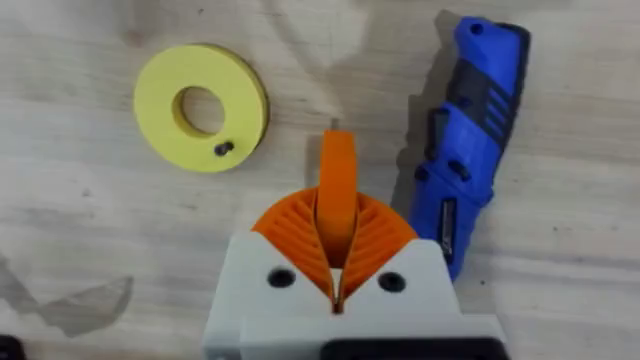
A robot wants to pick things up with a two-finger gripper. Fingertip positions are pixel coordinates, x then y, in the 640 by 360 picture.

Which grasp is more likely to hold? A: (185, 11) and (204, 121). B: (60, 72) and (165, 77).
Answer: A

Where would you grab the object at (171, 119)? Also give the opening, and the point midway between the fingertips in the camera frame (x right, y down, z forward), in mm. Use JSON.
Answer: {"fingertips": [[205, 112], [250, 170]], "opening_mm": 52, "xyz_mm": [-68, -23, 264]}

